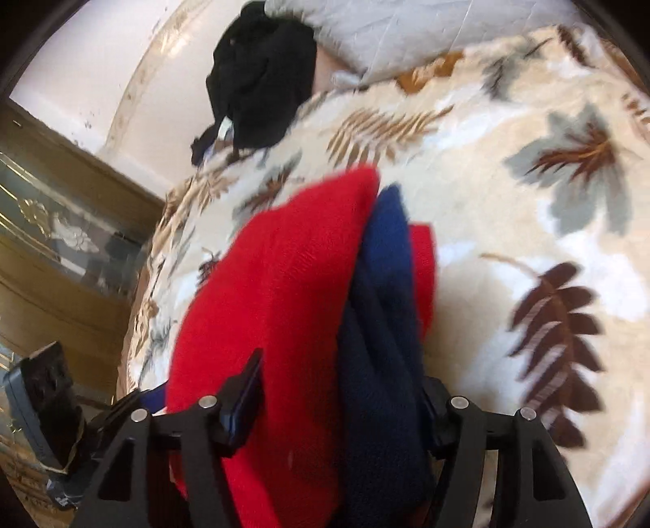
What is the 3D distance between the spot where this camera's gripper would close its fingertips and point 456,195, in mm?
142

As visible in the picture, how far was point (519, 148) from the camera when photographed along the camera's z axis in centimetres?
13.3

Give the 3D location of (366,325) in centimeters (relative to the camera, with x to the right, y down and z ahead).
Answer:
(1.4, 1.5, 9.2)

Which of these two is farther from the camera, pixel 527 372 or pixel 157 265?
pixel 157 265

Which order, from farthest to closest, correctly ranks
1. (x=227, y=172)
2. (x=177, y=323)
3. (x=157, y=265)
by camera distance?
(x=157, y=265) → (x=227, y=172) → (x=177, y=323)

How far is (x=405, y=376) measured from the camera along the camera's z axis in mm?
81

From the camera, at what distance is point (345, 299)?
0.095 m

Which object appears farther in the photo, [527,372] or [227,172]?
[227,172]

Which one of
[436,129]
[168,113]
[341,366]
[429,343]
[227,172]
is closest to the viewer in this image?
[341,366]

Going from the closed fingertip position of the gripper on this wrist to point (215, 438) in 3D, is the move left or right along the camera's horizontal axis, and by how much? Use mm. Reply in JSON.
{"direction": "left", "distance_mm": 37}

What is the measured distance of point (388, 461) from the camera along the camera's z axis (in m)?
0.063

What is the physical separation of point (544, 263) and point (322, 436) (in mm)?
145

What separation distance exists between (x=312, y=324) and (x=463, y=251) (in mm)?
109

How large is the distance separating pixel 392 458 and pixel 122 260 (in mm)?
1297

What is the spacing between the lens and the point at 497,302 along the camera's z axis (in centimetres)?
11.6

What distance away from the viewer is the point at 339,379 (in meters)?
0.083

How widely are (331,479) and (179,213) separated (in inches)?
30.12

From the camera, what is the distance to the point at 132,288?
903 mm

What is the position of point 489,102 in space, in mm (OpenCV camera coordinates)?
(162, -186, 162)

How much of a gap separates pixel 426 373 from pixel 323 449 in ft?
0.240

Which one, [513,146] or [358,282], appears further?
[513,146]

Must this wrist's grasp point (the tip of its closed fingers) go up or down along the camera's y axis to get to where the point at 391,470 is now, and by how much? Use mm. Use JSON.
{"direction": "down", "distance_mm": 22}

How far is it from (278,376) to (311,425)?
0.022 meters

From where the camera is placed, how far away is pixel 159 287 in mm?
517

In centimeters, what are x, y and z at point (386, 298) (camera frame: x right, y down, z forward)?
(2.3, 0.5, 10.0)

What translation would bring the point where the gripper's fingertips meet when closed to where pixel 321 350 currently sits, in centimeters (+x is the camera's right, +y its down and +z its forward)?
(-0.4, -1.3, -4.1)

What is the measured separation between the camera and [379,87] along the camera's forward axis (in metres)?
0.275
